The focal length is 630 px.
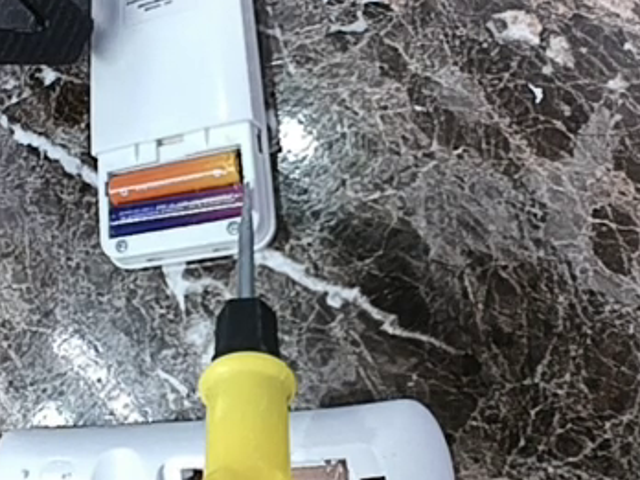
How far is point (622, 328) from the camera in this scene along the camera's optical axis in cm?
15.9

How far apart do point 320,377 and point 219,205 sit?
5.7 centimetres

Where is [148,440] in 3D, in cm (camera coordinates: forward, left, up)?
(16.7, 4.8, -5.7)

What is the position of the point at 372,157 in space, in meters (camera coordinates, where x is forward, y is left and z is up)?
(0.184, -0.015, 0.024)

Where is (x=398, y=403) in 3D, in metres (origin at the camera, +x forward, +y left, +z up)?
(0.161, -0.021, -0.043)

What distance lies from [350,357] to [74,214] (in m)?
0.10

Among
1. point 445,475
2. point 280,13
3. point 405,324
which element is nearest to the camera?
point 445,475

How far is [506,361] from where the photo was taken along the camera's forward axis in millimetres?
165

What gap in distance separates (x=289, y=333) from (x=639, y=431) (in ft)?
0.34

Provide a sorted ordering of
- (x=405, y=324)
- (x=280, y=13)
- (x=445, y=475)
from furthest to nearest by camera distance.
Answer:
(x=280, y=13) → (x=405, y=324) → (x=445, y=475)

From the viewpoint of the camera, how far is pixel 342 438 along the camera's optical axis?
0.15m

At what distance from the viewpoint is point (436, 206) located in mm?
177

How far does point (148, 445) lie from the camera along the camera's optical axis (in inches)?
6.51

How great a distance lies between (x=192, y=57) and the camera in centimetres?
18.4

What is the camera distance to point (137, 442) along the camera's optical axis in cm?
16.7

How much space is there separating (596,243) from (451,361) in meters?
0.05

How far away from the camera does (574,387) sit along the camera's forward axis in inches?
6.27

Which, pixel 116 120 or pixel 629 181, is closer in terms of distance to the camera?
pixel 629 181

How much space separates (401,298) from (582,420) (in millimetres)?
61

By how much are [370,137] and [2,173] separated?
0.449 feet

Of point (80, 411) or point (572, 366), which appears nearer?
point (572, 366)

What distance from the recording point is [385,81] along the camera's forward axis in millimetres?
187
